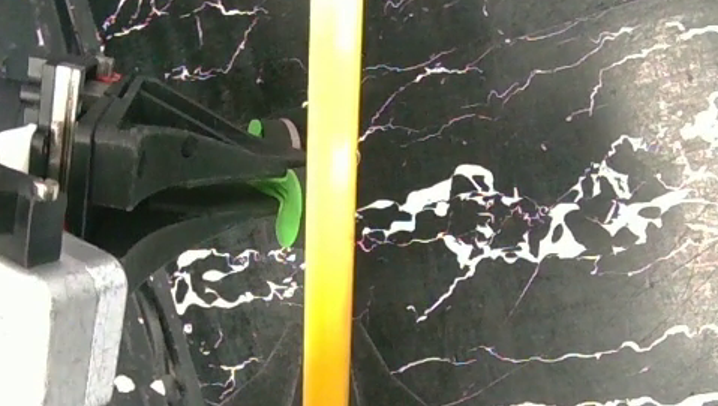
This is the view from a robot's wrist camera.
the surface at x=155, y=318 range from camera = 42.5 cm
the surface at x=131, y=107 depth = 21.8 cm
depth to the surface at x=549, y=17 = 31.6 cm
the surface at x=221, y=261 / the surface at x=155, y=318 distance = 7.1 cm
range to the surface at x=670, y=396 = 31.7 cm
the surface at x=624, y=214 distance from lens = 31.5 cm
